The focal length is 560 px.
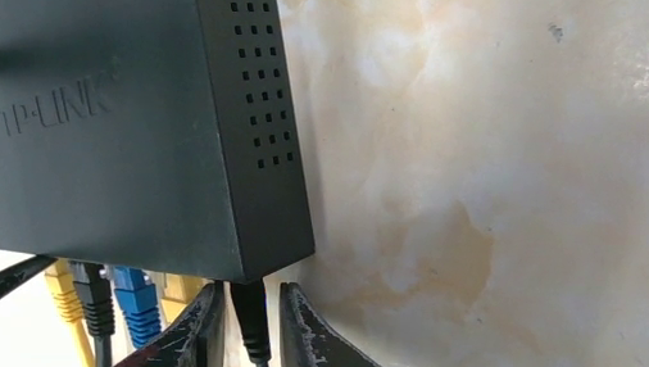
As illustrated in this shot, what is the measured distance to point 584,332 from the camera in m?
0.104

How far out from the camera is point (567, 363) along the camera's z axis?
107 millimetres

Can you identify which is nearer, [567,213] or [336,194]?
[567,213]

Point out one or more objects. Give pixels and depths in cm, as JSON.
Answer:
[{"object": "black round plug", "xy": [250, 316], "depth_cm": 13.9}]

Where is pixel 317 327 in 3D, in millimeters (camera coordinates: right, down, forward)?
(-2, 28, 108)

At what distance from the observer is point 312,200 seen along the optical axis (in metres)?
0.139

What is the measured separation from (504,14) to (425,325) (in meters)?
0.066

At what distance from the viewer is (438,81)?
11.2cm

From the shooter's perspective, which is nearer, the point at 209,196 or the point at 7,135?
the point at 209,196

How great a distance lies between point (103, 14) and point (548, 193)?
4.34 inches

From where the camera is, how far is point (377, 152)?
124mm

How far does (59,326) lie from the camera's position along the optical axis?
0.259 metres

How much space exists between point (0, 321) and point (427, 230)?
30.3cm

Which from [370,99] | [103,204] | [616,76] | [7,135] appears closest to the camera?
[616,76]

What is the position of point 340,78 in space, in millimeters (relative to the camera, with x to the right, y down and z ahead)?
(3, -23, 126)

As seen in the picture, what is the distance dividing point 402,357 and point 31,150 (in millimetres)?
136

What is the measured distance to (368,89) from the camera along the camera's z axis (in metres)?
0.122

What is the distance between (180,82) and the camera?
0.124 m
